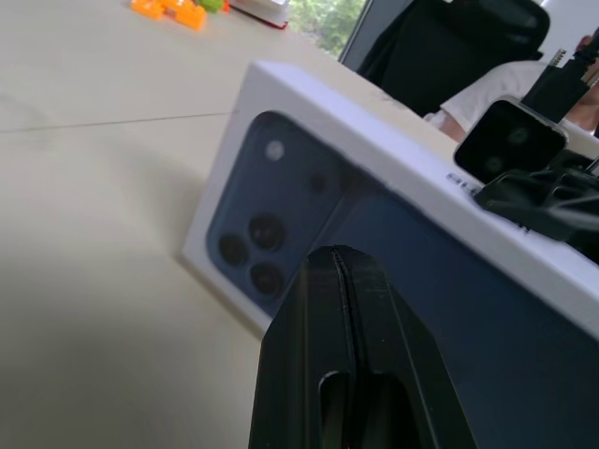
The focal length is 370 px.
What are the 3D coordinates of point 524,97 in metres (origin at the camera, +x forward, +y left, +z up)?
(0.178, -0.110, 0.062)

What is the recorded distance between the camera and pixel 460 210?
10.4cm

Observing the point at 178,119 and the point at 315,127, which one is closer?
the point at 315,127

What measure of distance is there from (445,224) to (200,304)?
0.358 feet

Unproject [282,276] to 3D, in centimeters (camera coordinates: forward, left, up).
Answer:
(14.7, 0.7, -2.1)

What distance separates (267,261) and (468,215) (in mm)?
78

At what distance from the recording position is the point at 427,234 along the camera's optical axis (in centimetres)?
11.0

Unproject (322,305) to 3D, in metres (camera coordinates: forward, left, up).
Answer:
(0.067, -0.004, -0.015)

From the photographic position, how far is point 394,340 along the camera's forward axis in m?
0.062

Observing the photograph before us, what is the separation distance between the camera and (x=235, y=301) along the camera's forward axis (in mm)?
169

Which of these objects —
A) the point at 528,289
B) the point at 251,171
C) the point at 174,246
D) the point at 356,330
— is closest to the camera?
the point at 356,330

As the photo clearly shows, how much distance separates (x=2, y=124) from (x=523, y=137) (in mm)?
267

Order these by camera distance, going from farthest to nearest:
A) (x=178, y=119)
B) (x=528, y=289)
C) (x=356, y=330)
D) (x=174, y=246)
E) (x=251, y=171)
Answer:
(x=178, y=119) → (x=174, y=246) → (x=251, y=171) → (x=528, y=289) → (x=356, y=330)

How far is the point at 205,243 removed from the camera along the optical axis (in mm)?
167

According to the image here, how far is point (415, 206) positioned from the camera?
10.9cm

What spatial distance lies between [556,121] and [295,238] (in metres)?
0.138

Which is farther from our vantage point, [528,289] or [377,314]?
[528,289]

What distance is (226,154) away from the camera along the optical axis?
0.448 ft

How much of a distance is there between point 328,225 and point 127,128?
0.179 meters

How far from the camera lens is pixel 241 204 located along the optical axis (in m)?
0.144

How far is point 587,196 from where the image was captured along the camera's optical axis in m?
0.114

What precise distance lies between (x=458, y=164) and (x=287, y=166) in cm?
11.0

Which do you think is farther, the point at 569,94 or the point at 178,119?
the point at 178,119
